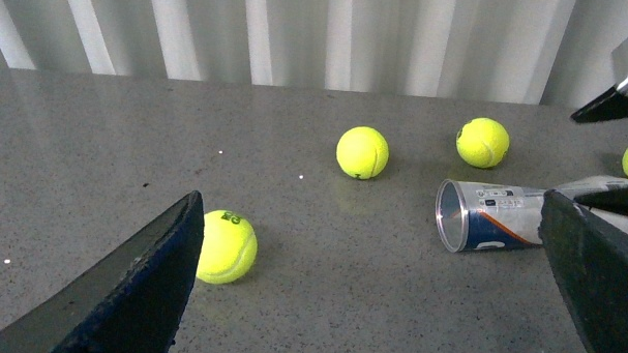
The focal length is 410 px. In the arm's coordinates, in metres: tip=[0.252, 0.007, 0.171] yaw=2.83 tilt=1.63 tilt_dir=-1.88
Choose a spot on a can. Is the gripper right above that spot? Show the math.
Can: pixel (497, 214)
Spot straight below the gripper: below the image
Error right in the image ~ 0.158 m
Error up in the image ~ 0.235 m
Image right, in the arm's axes = (cos(yaw), sin(yaw)) = (cos(2.83), sin(2.83)) = (-0.952, 0.307)
Image up, in the arm's axes = (-sin(yaw), cos(yaw)) = (-0.307, -0.952)
Move = error right * image right + error up * image up = 0.158 * (-0.952, 0.307) + 0.235 * (-0.307, -0.952) = (-0.223, -0.175) m
Target = tip + move = (0.252, 0.007) + (-0.223, -0.175) = (0.029, -0.168) m
Length of the move = sqrt((-0.223)**2 + (-0.175)**2) = 0.283 m
Lined up (within 0.02 m)? 0.283 >= 0.02, so no
